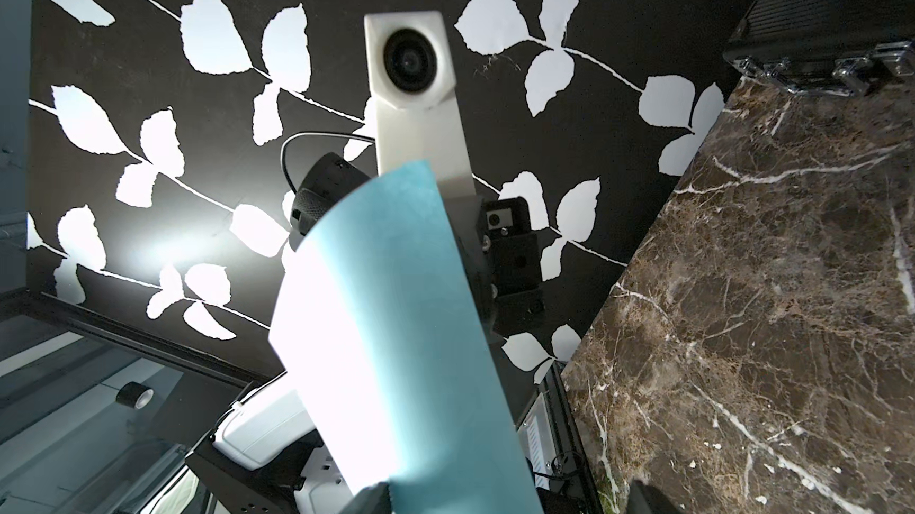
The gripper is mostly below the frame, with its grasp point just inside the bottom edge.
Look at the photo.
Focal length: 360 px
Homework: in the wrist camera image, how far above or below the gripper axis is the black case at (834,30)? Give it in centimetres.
14.2 cm up
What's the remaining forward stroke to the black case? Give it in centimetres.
30.0 cm
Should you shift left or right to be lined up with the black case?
right
